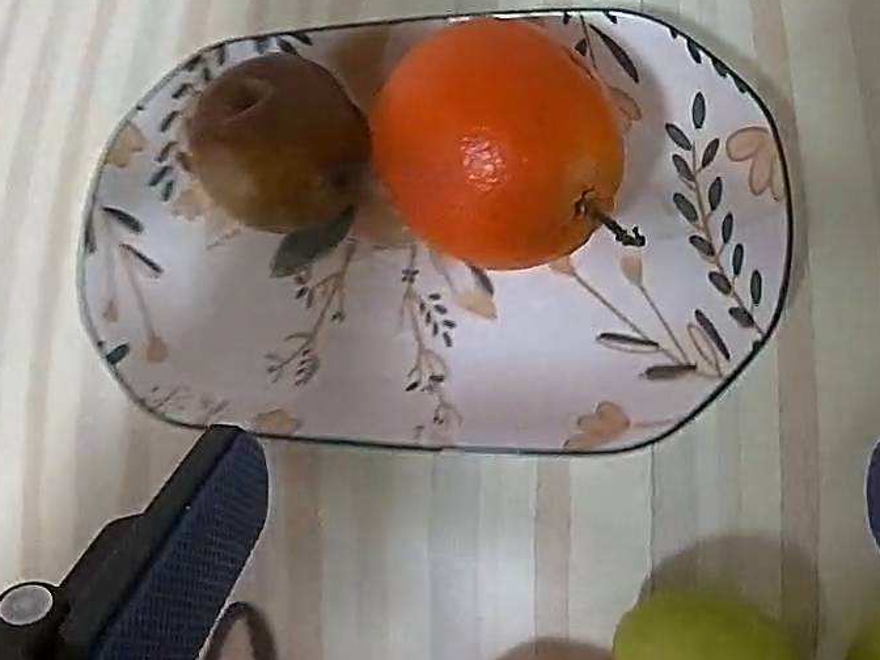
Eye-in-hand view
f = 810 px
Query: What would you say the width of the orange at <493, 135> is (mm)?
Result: Close to 79mm.
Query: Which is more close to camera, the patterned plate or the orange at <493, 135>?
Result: The orange, it seems.
